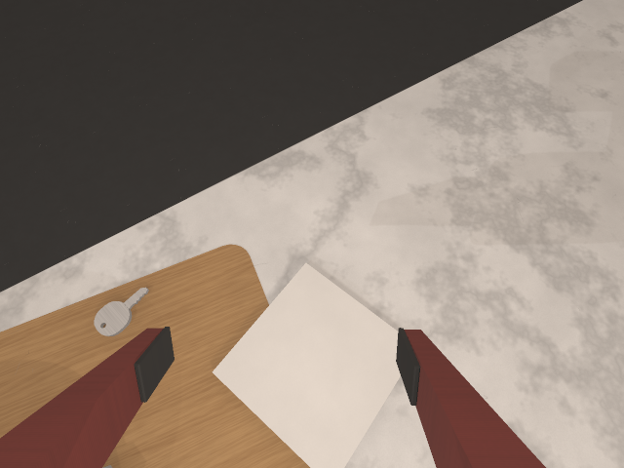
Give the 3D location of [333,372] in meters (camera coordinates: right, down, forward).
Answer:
(0.015, 0.096, 0.222)

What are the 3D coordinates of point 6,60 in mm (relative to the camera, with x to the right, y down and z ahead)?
(-1385, -784, 1457)

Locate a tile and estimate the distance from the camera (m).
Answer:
(315, 369), 0.223 m

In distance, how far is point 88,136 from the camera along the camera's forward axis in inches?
49.47

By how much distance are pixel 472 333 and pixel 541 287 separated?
0.072 metres

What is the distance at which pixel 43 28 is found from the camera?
1563mm

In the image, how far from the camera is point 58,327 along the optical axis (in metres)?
0.240

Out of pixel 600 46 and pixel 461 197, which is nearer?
pixel 461 197

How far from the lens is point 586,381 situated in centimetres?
22.4

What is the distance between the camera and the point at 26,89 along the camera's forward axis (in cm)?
137.5

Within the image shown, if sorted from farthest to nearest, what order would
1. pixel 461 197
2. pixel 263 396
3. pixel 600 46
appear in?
pixel 600 46 > pixel 461 197 > pixel 263 396

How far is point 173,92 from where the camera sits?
1.369 metres

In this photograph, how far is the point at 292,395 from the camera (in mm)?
216

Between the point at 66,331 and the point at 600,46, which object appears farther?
the point at 600,46

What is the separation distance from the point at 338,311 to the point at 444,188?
153 mm

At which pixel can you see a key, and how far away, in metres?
(117,314), 0.240 metres

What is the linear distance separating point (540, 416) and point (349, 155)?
0.250 metres

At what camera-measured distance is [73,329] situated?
0.784 ft

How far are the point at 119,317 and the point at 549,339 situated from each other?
1.044ft
